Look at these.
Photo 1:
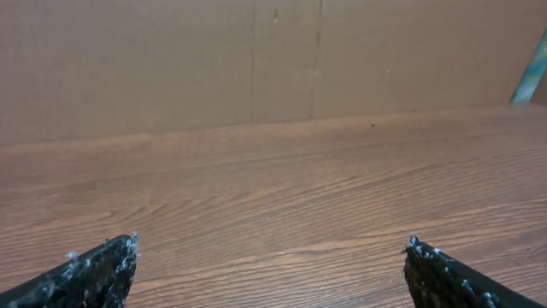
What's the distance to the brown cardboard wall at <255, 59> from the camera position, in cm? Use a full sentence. The depth of the brown cardboard wall at <255, 59> is 59 centimeters.
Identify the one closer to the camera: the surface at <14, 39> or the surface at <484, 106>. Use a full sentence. In the comparison between the surface at <14, 39> and the surface at <484, 106>, the closer to the camera is the surface at <14, 39>.
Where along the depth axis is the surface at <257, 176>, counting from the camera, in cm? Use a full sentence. The distance between the lens and the surface at <257, 176> is 45 centimeters.
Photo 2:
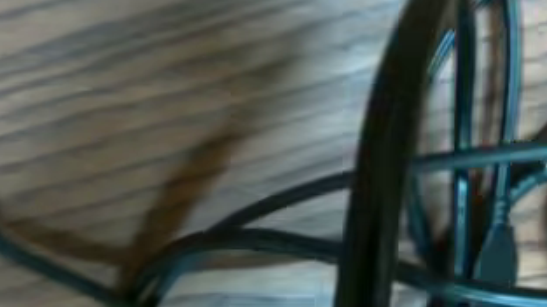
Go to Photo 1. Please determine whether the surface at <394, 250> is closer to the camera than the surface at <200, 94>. yes
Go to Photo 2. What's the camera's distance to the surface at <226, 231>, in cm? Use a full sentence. From where the picture was taken, the surface at <226, 231> is about 16 centimeters away.
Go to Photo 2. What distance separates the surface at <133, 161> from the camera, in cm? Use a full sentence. By my estimate, the surface at <133, 161> is 16 centimeters from the camera.
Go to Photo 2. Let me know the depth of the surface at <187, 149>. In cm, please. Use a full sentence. The estimated depth of the surface at <187, 149> from the camera is 15 centimeters.
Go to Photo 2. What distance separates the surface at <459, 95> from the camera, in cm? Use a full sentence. The distance between the lens and the surface at <459, 95> is 15 centimeters.
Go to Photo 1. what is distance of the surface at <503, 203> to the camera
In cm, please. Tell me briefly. The scene depth at the surface at <503, 203> is 41 centimeters.
